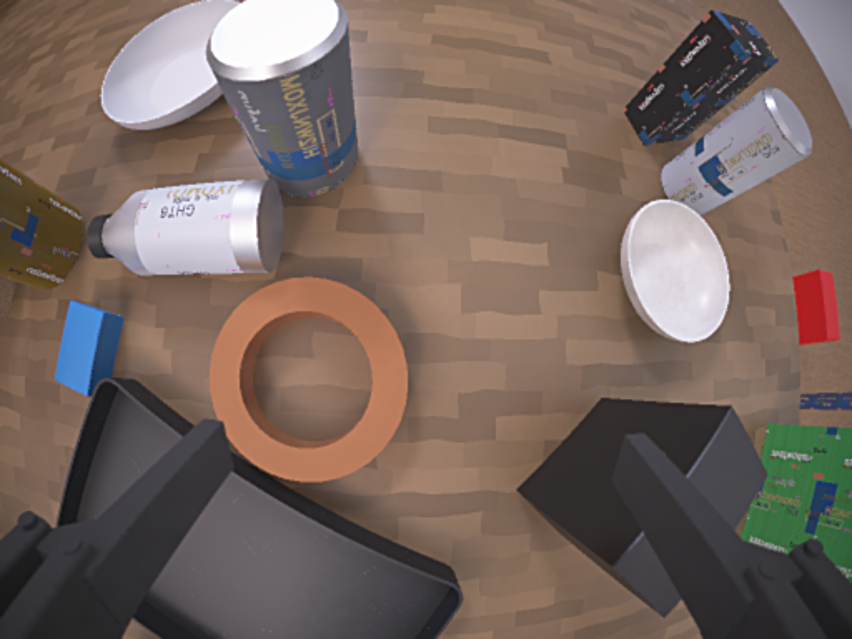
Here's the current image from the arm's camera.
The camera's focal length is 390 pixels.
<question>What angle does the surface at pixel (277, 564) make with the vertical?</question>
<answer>90°</answer>
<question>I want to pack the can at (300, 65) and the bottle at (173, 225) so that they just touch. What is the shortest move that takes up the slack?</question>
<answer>5 mm</answer>
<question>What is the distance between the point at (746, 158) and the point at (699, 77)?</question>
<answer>69 mm</answer>
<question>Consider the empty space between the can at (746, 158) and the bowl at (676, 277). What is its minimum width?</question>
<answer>14 mm</answer>
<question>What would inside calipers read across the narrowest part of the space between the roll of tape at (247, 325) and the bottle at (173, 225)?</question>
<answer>7 mm</answer>
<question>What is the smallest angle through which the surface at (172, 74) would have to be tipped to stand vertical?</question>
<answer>89°</answer>
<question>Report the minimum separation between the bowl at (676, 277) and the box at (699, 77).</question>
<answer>69 mm</answer>
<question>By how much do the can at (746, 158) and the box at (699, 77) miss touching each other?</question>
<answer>22 mm</answer>
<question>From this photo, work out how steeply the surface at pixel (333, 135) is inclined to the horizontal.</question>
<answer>90°</answer>
